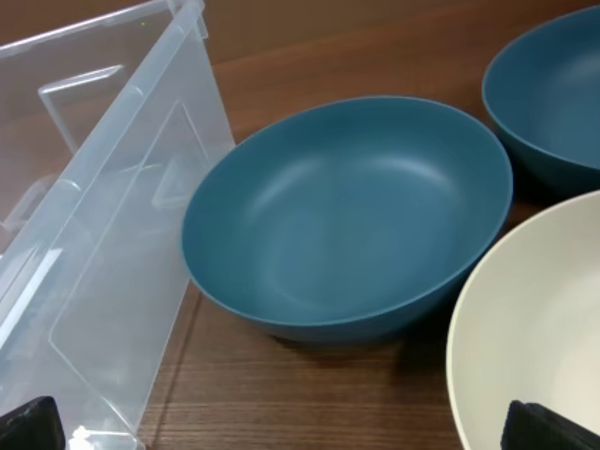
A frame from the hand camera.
- Right or left: which way to slide the gripper toward the blue bowl at (345, 215)?
- right
- What's the forward offset of the blue bowl at (345, 215) from the fingertips along the tool axis (cm)? A rough figure will do.
- ~24 centimeters
